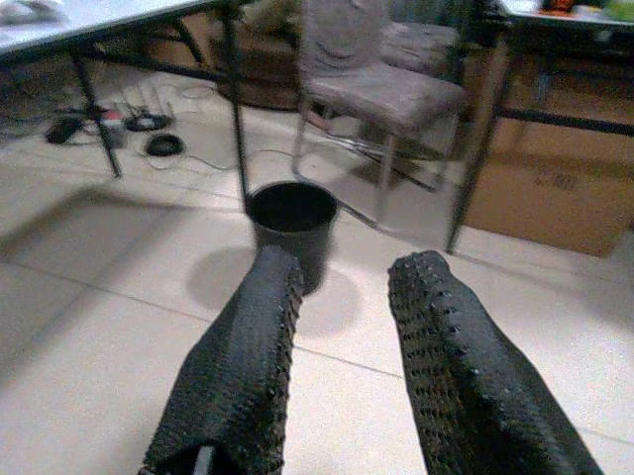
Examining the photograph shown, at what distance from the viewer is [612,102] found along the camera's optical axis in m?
0.991

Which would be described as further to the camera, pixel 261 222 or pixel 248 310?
pixel 261 222

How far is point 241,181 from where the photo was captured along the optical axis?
131.3 centimetres

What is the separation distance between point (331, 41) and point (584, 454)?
1.449 metres

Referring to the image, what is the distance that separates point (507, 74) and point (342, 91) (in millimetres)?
487

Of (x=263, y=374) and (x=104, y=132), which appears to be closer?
(x=263, y=374)

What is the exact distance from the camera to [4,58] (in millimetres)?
545

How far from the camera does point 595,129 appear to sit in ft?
3.142

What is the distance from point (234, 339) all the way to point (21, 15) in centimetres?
79.8

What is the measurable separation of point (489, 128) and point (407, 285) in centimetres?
106.3

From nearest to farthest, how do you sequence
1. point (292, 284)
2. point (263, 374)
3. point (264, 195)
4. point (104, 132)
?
point (263, 374) → point (292, 284) → point (264, 195) → point (104, 132)

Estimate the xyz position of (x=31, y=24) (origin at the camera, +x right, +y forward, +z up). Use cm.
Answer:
(-43.1, 60.1, 31.7)

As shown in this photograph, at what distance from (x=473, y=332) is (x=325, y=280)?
3.613 feet

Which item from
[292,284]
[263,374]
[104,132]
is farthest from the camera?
[104,132]

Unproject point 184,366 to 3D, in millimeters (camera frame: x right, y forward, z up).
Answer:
(-21, 63, -21)

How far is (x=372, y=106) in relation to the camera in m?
1.169

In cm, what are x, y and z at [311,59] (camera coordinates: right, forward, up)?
(-2.1, 130.6, 57.3)

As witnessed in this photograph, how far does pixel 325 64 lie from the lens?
1.348m

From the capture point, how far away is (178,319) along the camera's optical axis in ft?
3.403

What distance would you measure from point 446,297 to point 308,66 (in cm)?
135.7

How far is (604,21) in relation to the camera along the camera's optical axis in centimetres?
84.8

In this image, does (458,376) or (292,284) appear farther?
(292,284)

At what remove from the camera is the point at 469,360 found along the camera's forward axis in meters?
0.061
